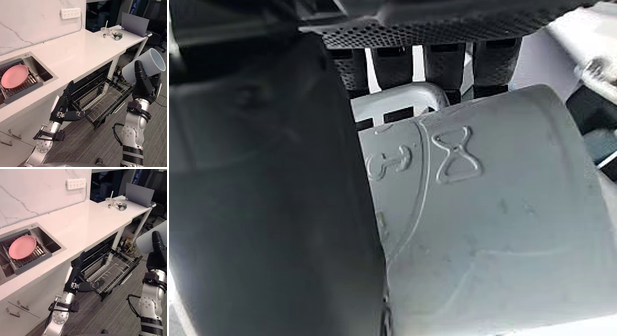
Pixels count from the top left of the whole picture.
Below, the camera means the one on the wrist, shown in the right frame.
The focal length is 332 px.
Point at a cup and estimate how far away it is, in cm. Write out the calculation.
Location: (497, 198)
Edges: (473, 101), (514, 329)
Size in the image = sqrt((514 - 473)**2 + (329 - 101)**2) = 232 px
True size ~ 6.2 cm
Distance from the camera = focal length * true size / size in the image = 332 * 6.2 / 232 = 8.9 cm
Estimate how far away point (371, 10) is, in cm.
6.0
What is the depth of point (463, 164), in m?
0.089
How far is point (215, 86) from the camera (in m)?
0.045
